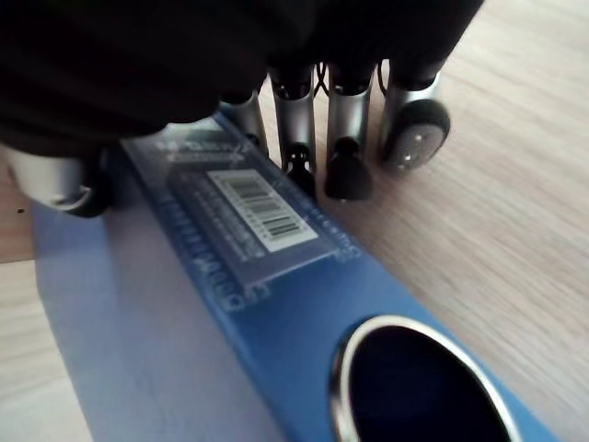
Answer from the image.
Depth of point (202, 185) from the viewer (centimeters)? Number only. 8.2
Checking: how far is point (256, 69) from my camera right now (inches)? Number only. 2.6
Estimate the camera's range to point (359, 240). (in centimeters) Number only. 17.0
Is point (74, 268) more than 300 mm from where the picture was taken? no
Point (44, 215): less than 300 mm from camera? yes
